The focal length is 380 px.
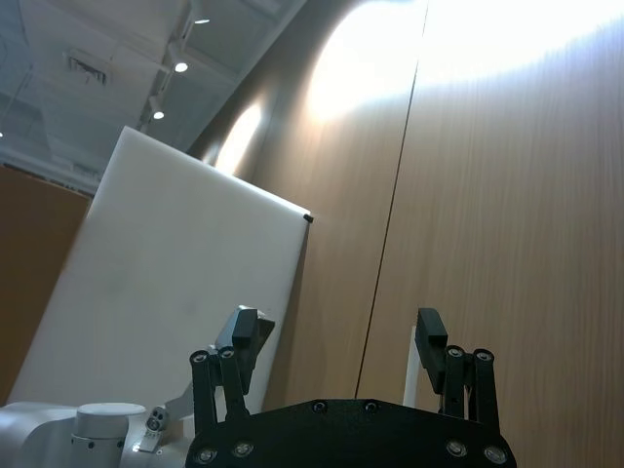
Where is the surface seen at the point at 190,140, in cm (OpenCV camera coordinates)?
(-132.7, -100.7, 411.8)

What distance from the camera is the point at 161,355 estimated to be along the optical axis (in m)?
0.835

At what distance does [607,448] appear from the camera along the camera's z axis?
0.388 m

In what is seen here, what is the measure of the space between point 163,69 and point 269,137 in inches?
76.80

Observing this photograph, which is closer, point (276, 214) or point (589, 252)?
point (589, 252)

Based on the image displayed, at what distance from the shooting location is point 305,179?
4.087 feet

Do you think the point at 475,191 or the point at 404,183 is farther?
the point at 404,183

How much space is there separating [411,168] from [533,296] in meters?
0.376

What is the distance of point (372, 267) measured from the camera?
2.581 ft

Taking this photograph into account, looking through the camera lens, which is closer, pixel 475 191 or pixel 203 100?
pixel 475 191

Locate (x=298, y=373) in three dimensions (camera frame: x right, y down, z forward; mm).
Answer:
(-35, 326, 892)

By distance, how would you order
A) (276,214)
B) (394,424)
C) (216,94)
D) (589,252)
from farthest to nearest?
1. (216,94)
2. (276,214)
3. (589,252)
4. (394,424)

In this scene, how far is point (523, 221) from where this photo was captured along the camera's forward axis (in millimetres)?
534

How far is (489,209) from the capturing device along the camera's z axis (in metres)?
0.588

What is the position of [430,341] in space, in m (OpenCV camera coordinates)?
(0.049, 0.045, 0.160)

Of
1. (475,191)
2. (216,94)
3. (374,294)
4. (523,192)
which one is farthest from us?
(216,94)

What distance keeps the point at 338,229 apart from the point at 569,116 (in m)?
0.545

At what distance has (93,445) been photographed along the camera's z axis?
320 millimetres

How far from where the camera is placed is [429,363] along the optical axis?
0.525 ft

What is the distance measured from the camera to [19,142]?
13.667 ft

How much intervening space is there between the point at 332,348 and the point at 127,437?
530 millimetres

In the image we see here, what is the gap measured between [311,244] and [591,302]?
704 millimetres

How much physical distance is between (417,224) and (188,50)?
292.1cm
